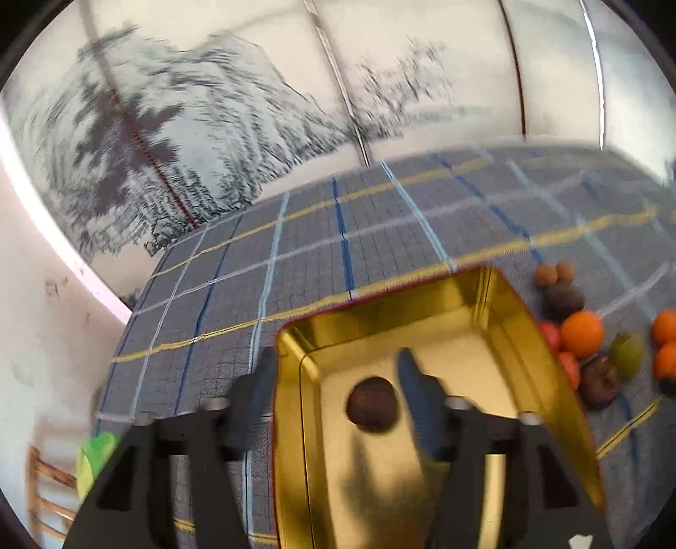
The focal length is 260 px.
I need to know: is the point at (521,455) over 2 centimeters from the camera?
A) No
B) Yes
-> B) Yes
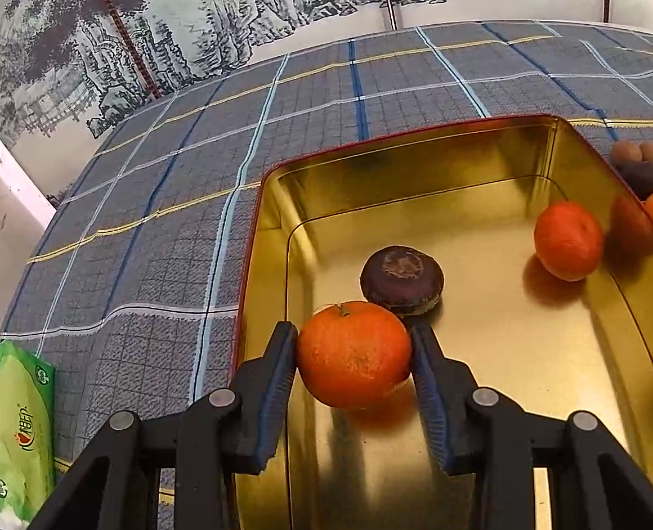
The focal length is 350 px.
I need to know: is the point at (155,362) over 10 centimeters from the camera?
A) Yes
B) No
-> A) Yes
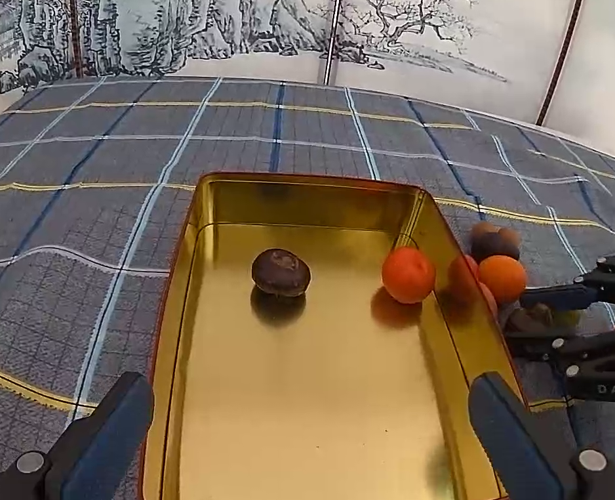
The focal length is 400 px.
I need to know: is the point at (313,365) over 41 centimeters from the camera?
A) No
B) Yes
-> A) No
